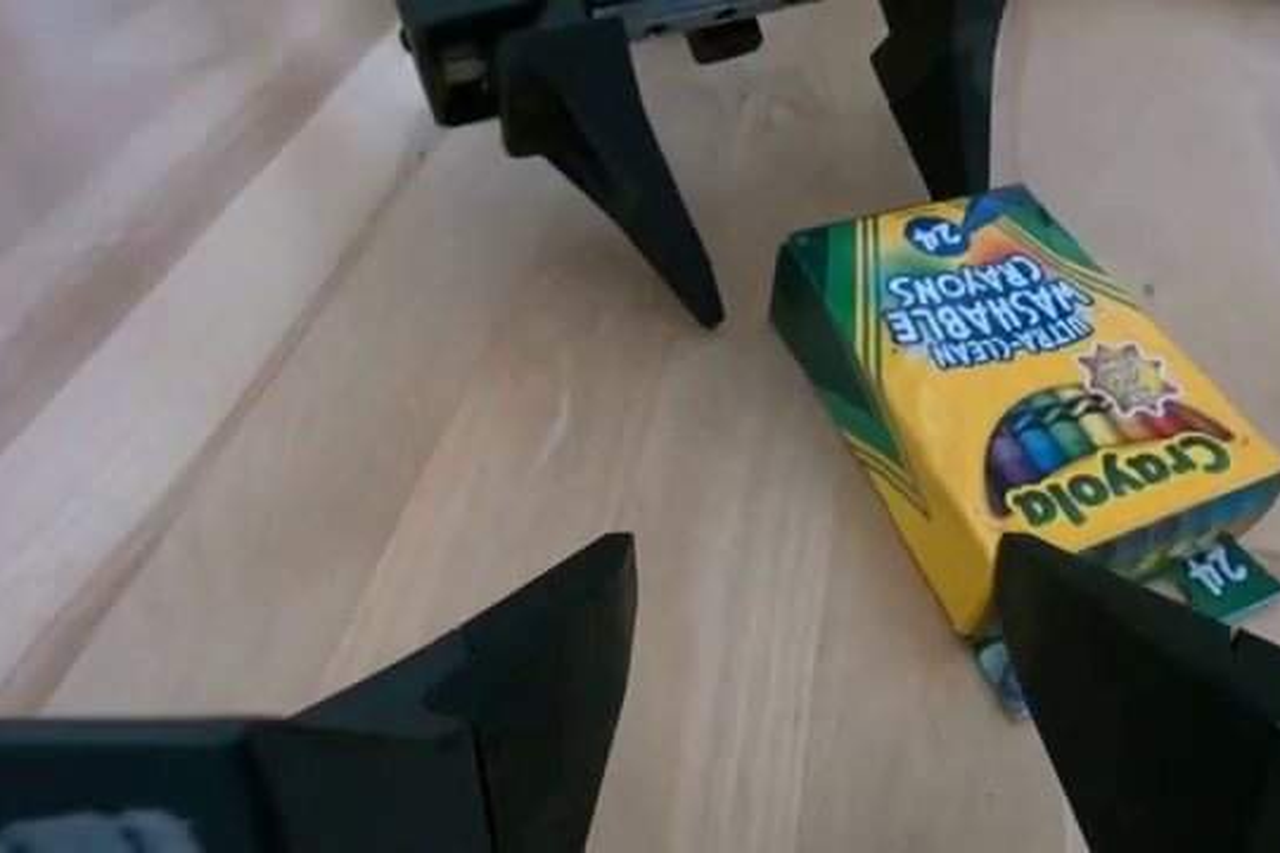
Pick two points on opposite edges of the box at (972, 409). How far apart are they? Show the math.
Physical span ≈ 7.4 cm
Edge pixels: (867, 472), (1138, 311)
Span in the image = √((1138 − 867)² + (472 − 311)²) = 315 px
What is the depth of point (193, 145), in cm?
23.9
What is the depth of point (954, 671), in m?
0.150
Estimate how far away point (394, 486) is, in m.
0.168
